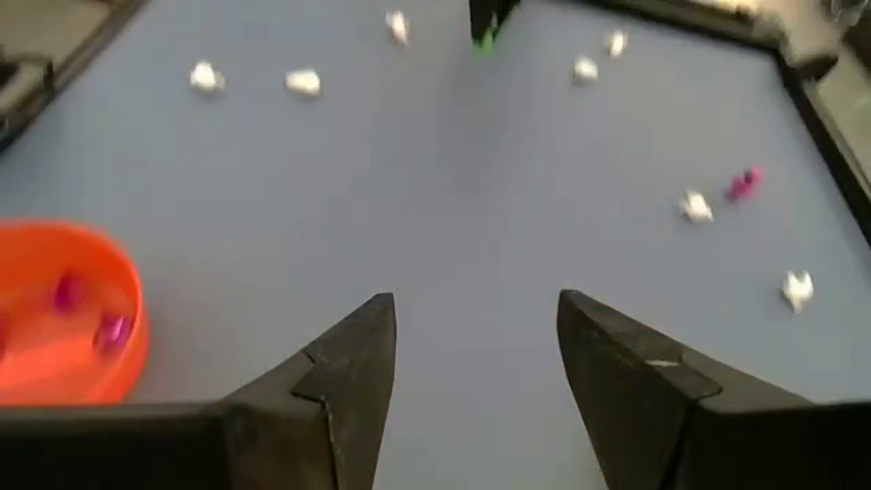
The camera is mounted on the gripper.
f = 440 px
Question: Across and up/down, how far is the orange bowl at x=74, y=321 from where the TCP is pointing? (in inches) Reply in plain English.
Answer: Relative to where the gripper currently aims, the orange bowl lies 8in to the left and 3in down.

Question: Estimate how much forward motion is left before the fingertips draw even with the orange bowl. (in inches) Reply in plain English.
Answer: The orange bowl lies ahead of the gripper tips, along the gripper axis, by 5in.

